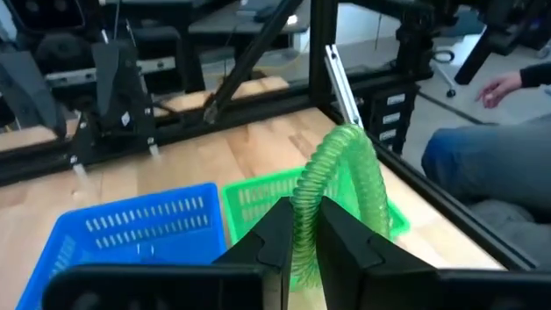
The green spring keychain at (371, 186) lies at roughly 10.6 centimeters from the camera.
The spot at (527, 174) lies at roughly 54.9 centimeters from the camera.
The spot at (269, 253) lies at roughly 6.1 centimeters from the camera.
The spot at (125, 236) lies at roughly 29.9 centimeters from the camera.
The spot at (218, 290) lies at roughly 3.5 centimeters from the camera.
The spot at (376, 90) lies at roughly 57.4 centimeters from the camera.
